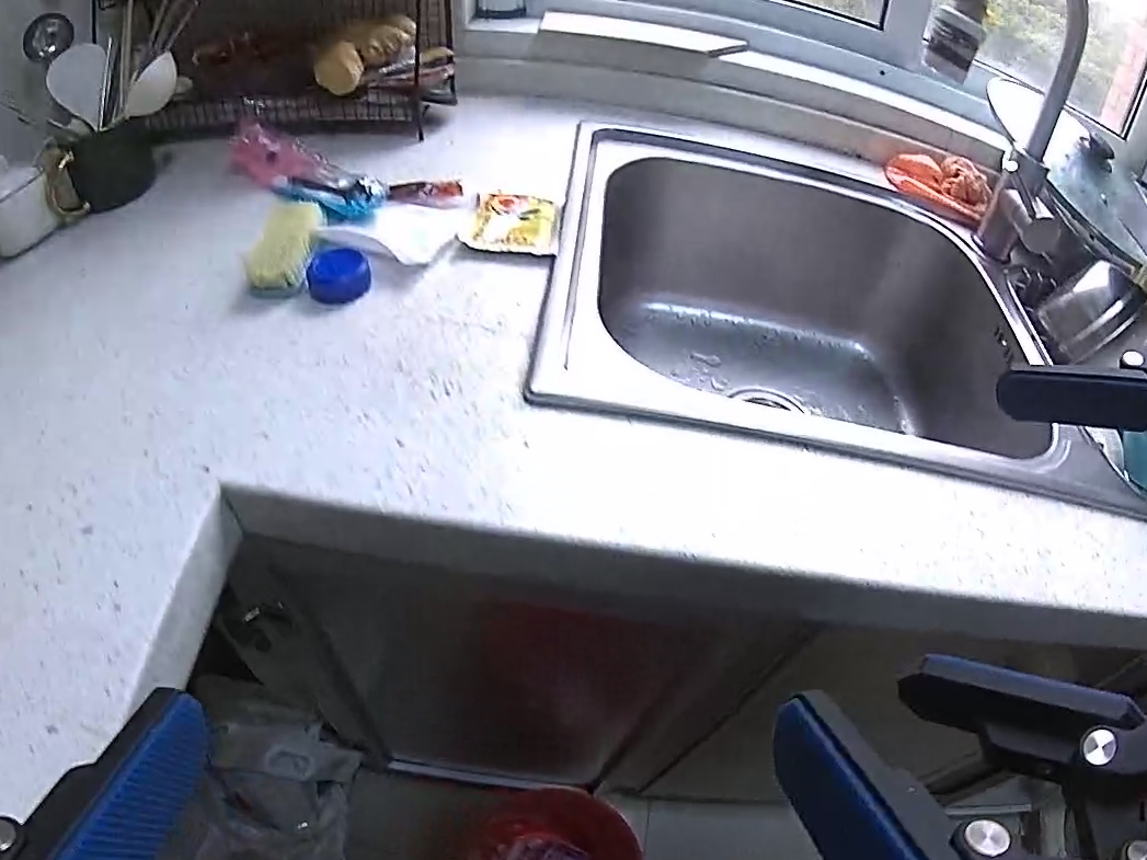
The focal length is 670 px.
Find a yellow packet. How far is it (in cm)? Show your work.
Position in the image: (509, 224)
Opposite edges: (471, 220), (557, 226)
Size in pixels = √((557 − 471)² + (226 − 220)²) = 86 px
Physical size ≈ 6.3 cm
Distance = focal length × physical size / size in pixels = 670 × 6.3 / 86 = 49.1 cm
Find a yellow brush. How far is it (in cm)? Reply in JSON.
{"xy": [279, 251], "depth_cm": 42.5}
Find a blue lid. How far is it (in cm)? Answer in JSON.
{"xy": [337, 276], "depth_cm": 41.2}
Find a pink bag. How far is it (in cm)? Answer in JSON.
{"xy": [268, 152], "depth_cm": 50.1}
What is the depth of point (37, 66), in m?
0.457
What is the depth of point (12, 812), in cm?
22.8
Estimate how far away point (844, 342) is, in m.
0.670
